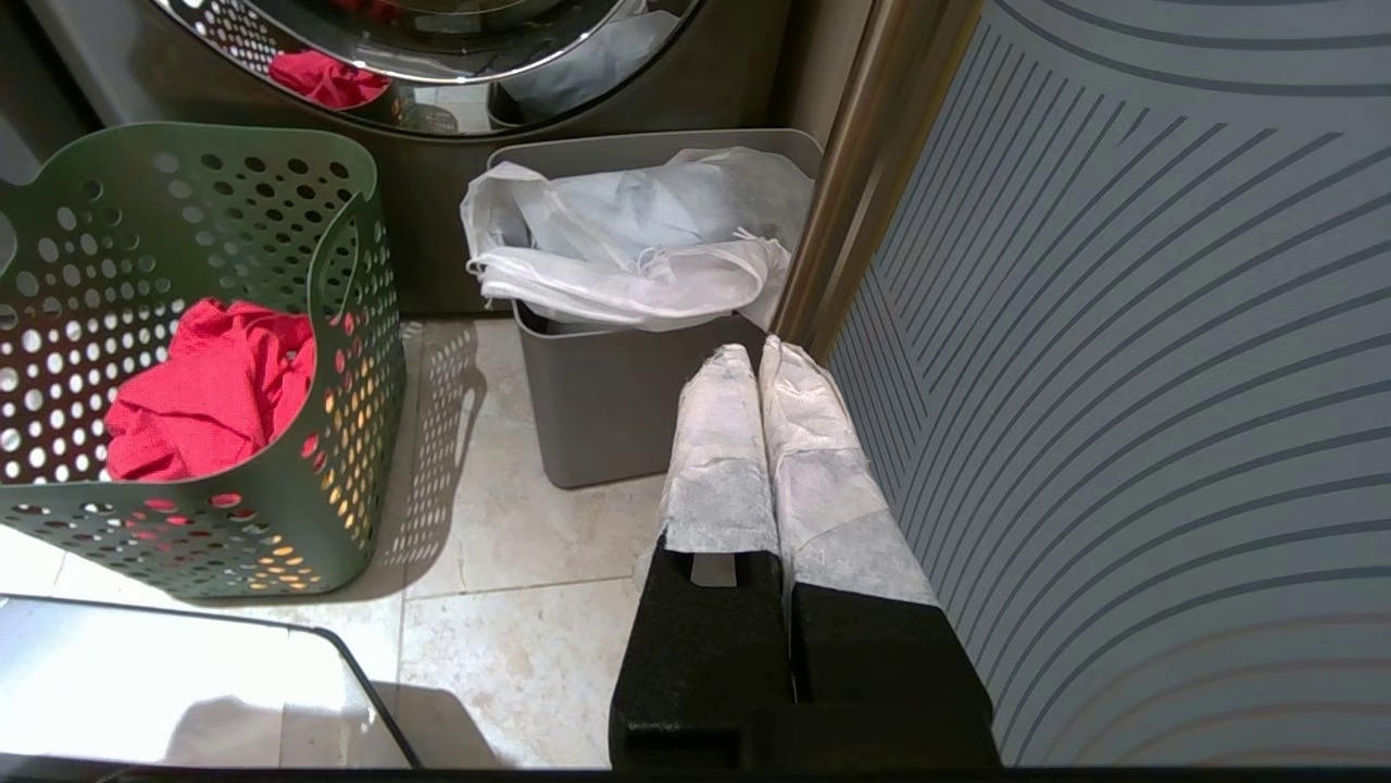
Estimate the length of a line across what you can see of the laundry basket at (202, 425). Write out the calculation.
Real size ≈ 44.5 cm
Edge pixels: (202, 125), (202, 597)
Apparent size = 597 − 125 = 472 px
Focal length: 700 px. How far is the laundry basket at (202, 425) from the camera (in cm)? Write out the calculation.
Distance from the camera = focal length × real size / apparent size = 700 × 44.5 / 472 = 66.0 cm
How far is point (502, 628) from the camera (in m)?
0.72
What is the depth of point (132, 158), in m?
0.65
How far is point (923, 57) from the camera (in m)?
0.28
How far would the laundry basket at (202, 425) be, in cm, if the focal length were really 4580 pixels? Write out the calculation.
Distance from the camera = focal length × real size / apparent size = 4580 × 44.5 / 472 = 431.8 cm
